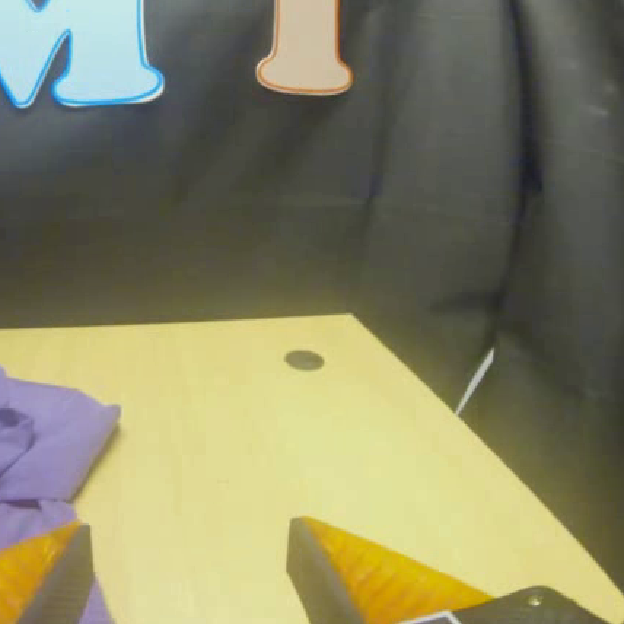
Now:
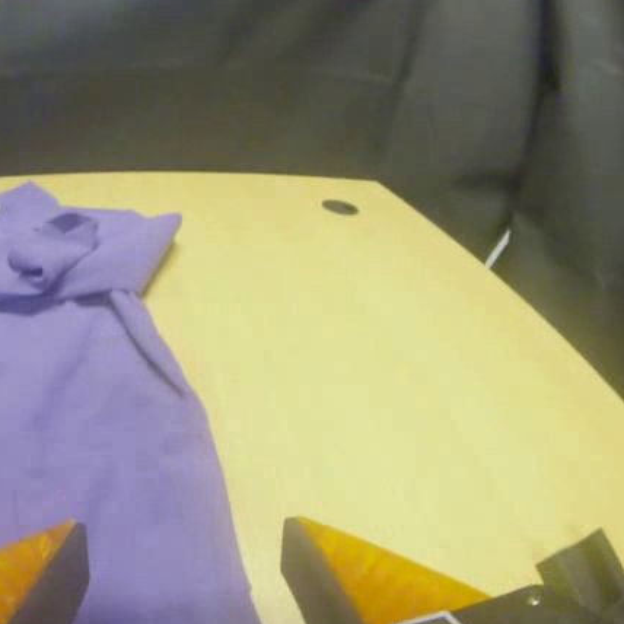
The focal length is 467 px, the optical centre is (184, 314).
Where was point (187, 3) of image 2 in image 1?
[132, 136]
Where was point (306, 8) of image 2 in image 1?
[263, 125]
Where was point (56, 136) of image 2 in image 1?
[13, 286]
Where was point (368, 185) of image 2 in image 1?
[339, 322]
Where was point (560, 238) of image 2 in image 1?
[547, 355]
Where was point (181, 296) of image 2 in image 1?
[117, 492]
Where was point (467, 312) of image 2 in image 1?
[426, 485]
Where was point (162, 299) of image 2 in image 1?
[94, 499]
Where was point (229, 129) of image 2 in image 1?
[188, 272]
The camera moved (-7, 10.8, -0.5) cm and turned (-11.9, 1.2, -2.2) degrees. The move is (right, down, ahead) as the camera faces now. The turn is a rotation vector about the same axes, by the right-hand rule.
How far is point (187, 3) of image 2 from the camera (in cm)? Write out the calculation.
Same point in image 1: (132, 136)
Lens distortion: too large to triangulate
Depth by eye ≈ 50.9 cm
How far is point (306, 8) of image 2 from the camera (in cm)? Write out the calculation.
Same point in image 1: (263, 125)
Lens distortion: too large to triangulate
Depth by eye ≈ 52.0 cm
